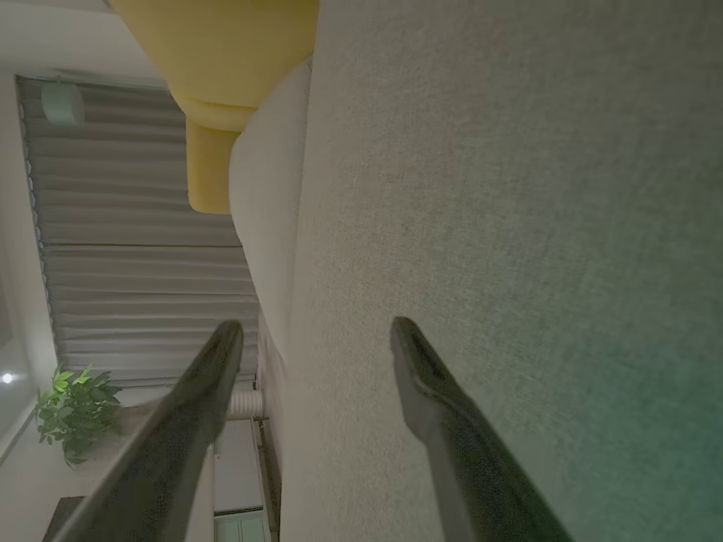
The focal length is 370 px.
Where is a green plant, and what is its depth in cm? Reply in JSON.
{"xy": [78, 405], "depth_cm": 309.7}
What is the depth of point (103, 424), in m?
3.23
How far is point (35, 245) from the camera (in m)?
3.33
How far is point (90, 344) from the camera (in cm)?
378.3
